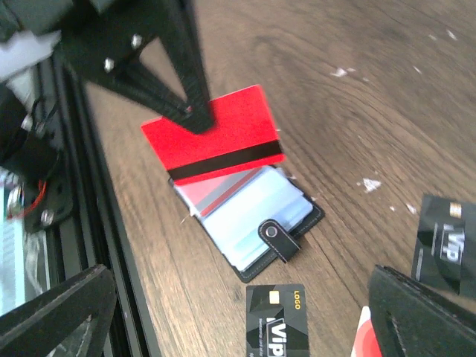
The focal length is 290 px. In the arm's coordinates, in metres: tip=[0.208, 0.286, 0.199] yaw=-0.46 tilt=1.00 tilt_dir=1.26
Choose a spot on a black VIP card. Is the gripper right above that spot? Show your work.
Black VIP card: pixel (275, 325)
Where the gripper would land: (291, 327)
Gap right in the picture ~ -0.014 m
Gap up in the picture ~ 0.002 m
Picture right, in the arm's axes = (cos(yaw), sin(yaw)) = (cos(-0.46), sin(-0.46)) = (0.896, -0.444)
Picture up, in the arm's axes = (-sin(yaw), cos(yaw)) = (0.444, 0.896)
Move = gap right * picture right + gap up * picture up = -0.014 * (0.896, -0.444) + 0.002 * (0.444, 0.896) = (-0.012, 0.008) m
Goal = tip + move = (0.208, 0.286) + (-0.012, 0.008) = (0.196, 0.294) m
Distance to move = sqrt((-0.012)**2 + 0.008**2) = 0.014 m
Lined up (within 0.02 m)? 0.014 < 0.02, so yes
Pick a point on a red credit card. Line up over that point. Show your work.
Red credit card: pixel (216, 134)
Where the gripper would land: (291, 327)
Gap right in the picture ~ -0.026 m
Gap up in the picture ~ 0.101 m
Picture right, in the arm's axes = (cos(yaw), sin(yaw)) = (cos(-0.46), sin(-0.46)) = (0.896, -0.444)
Picture up, in the arm's axes = (-sin(yaw), cos(yaw)) = (0.444, 0.896)
Move = gap right * picture right + gap up * picture up = -0.026 * (0.896, -0.444) + 0.101 * (0.444, 0.896) = (0.022, 0.102) m
Goal = tip + move = (0.208, 0.286) + (0.022, 0.102) = (0.230, 0.388) m
Distance to move = sqrt(0.022**2 + 0.102**2) = 0.104 m
Already lined up (within 0.02 m)? 0.104 >= 0.02, so no
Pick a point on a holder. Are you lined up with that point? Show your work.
Holder: pixel (249, 216)
Where the gripper would land: (291, 327)
Gap right in the picture ~ -0.031 m
Gap up in the picture ~ 0.099 m
Picture right, in the arm's axes = (cos(yaw), sin(yaw)) = (cos(-0.46), sin(-0.46)) = (0.896, -0.444)
Picture up, in the arm's axes = (-sin(yaw), cos(yaw)) = (0.444, 0.896)
Move = gap right * picture right + gap up * picture up = -0.031 * (0.896, -0.444) + 0.099 * (0.444, 0.896) = (0.016, 0.102) m
Goal = tip + move = (0.208, 0.286) + (0.016, 0.102) = (0.224, 0.388) m
Distance to move = sqrt(0.016**2 + 0.102**2) = 0.103 m
Lined up (within 0.02 m)? 0.103 >= 0.02, so no
